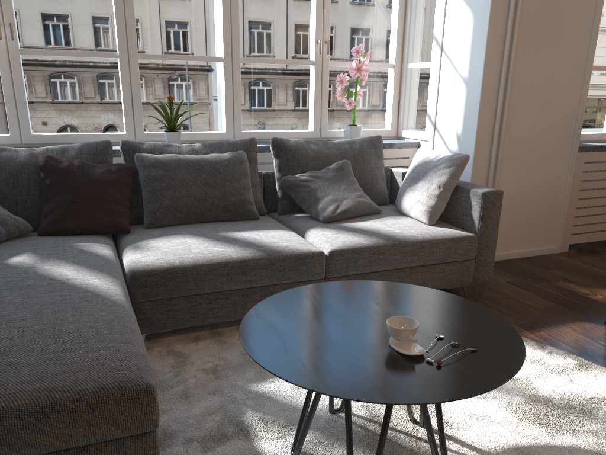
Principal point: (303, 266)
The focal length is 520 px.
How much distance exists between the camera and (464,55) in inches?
137

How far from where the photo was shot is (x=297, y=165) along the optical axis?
3334mm

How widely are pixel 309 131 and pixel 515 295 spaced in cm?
192

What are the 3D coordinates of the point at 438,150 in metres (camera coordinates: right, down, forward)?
(1.00, -0.86, 3.85)

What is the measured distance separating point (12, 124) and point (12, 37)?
0.51 meters

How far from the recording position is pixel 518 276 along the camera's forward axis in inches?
139

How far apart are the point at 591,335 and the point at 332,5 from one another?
52.2 m

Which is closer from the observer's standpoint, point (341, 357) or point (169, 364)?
point (341, 357)

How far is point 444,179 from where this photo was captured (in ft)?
10.0

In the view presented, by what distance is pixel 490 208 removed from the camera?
2955mm

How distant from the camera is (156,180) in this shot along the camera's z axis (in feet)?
9.50

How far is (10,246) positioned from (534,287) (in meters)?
3.00

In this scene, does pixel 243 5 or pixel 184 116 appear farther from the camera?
pixel 184 116

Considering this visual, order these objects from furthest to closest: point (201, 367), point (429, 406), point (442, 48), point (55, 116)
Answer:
point (55, 116)
point (442, 48)
point (201, 367)
point (429, 406)

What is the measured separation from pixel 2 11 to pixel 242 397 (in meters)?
2.72

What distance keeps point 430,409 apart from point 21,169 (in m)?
2.35

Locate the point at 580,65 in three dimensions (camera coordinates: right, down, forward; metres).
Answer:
(1.93, -1.40, 3.63)

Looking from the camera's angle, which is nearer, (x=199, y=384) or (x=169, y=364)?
(x=199, y=384)

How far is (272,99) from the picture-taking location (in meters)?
51.4

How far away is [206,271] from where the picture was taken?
2.41 meters

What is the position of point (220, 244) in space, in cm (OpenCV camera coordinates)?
(-41, -11, 261)

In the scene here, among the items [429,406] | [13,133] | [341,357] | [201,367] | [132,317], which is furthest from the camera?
[13,133]

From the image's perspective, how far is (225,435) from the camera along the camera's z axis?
183 centimetres
